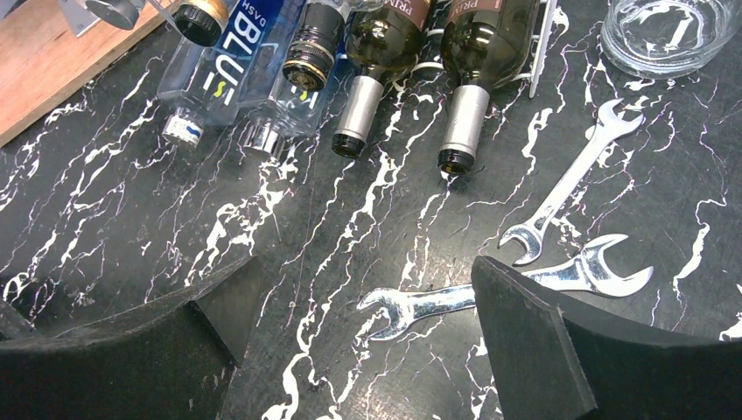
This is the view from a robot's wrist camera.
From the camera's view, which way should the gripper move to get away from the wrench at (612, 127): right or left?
left
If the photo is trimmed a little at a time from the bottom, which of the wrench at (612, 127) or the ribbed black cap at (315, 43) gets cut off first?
the wrench
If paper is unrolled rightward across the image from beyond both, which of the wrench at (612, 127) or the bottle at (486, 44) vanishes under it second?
the wrench
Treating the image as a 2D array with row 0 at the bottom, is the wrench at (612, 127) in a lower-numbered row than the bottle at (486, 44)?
yes
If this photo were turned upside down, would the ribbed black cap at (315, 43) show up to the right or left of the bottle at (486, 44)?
right
